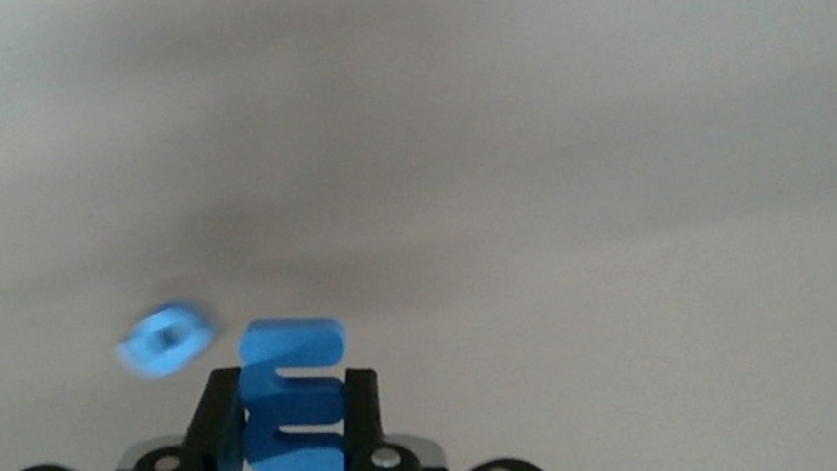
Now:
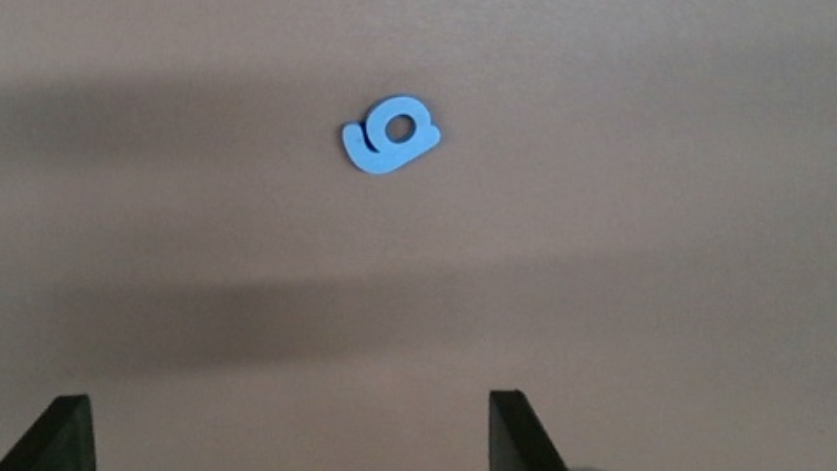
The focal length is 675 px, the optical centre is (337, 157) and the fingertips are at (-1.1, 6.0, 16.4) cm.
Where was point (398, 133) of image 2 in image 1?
[174, 337]
